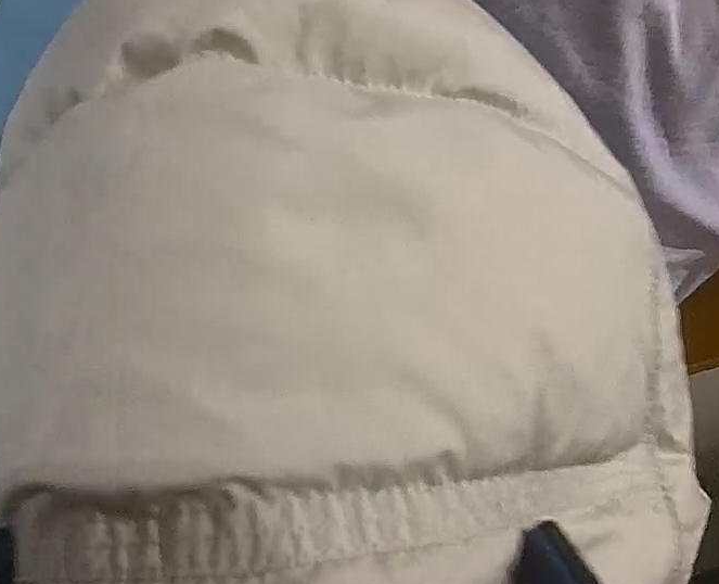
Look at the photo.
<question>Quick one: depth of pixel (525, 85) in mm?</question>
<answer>144 millimeters</answer>
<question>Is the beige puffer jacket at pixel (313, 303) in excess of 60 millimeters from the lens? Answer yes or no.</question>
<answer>Yes</answer>
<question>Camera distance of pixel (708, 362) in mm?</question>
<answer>1424 millimeters</answer>
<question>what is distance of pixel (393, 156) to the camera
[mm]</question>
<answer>115 millimeters</answer>
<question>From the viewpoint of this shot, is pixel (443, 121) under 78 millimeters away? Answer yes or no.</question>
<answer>No</answer>
